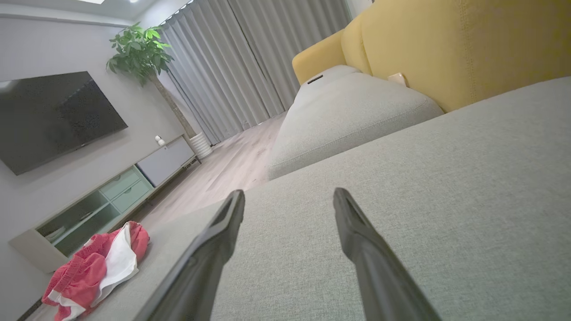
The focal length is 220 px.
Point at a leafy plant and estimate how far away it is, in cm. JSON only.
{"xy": [141, 48], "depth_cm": 278.4}
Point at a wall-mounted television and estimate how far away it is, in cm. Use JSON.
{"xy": [53, 116], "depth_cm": 194.2}
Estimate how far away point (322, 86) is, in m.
1.458
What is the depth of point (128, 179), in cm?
216.1
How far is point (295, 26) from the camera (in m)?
3.262
